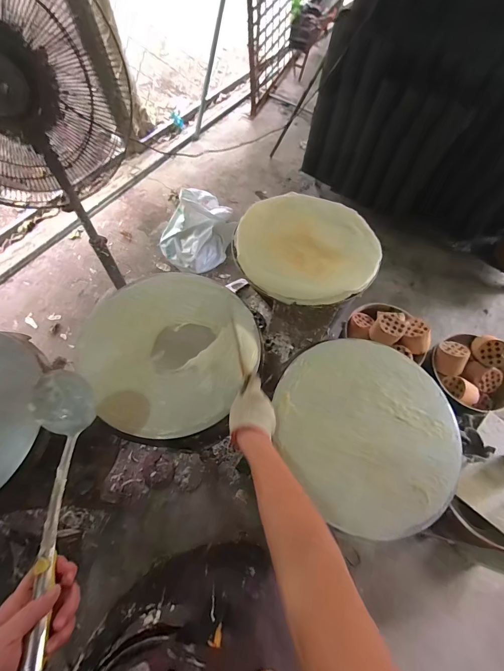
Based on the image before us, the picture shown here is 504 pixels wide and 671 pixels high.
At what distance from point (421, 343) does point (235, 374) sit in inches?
29.71

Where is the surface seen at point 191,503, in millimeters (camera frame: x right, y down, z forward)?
(-259, 714, 1319)

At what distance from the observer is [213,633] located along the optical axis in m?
0.415

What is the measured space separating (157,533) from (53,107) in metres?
1.460

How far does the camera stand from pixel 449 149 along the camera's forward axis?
152.0 cm

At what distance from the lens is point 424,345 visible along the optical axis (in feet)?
3.570

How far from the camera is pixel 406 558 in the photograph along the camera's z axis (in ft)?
4.499

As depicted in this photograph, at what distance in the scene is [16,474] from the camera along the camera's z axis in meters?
0.595

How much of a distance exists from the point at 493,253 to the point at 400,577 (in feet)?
6.005

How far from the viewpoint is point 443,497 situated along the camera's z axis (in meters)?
0.605

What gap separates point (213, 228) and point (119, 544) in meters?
1.615

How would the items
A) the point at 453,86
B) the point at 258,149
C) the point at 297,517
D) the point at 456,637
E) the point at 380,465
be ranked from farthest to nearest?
1. the point at 258,149
2. the point at 453,86
3. the point at 456,637
4. the point at 380,465
5. the point at 297,517

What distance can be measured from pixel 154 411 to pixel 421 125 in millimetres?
1778

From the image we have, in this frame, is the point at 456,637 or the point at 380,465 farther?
the point at 456,637

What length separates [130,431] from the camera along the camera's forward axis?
0.611 m

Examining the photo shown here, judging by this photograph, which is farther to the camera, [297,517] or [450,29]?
[450,29]

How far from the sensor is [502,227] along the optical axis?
178.2 cm

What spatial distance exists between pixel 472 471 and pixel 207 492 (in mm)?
974

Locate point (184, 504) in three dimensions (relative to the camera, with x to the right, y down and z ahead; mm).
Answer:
(-285, 717, 1318)

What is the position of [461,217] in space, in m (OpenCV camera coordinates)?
(1.207, -0.681, 1.789)

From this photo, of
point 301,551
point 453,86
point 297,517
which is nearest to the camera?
point 301,551

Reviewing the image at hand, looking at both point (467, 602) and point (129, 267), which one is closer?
point (467, 602)

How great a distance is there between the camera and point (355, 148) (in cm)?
175.1
